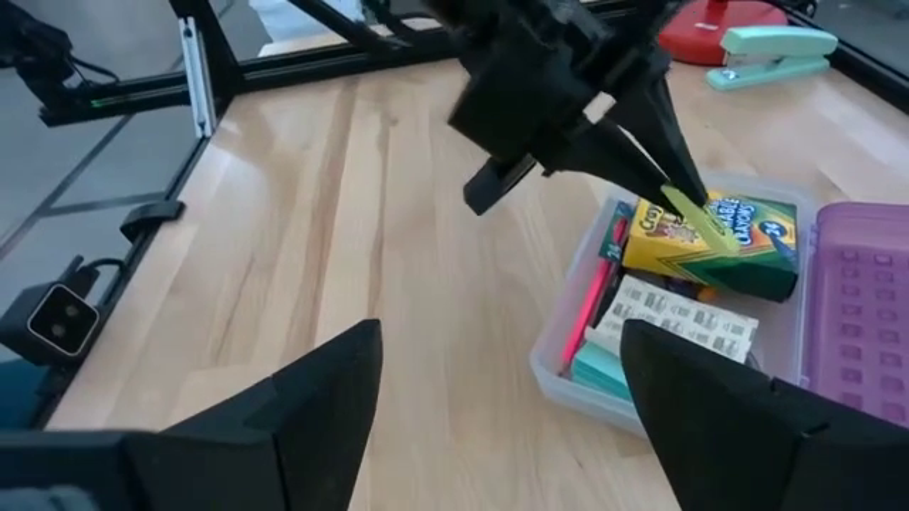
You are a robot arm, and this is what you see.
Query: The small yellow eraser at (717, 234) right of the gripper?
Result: Yes.
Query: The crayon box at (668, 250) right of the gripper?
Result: Yes.
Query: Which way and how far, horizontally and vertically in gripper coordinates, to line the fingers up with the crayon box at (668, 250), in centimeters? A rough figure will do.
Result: 13 cm right and 4 cm down.
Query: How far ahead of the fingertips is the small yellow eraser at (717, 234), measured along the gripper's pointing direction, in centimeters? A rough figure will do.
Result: 14 cm.
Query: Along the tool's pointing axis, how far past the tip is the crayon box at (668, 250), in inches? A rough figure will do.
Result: 7 in.
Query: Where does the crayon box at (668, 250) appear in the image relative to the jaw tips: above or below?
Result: Above.
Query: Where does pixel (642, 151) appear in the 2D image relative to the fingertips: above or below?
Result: Above.
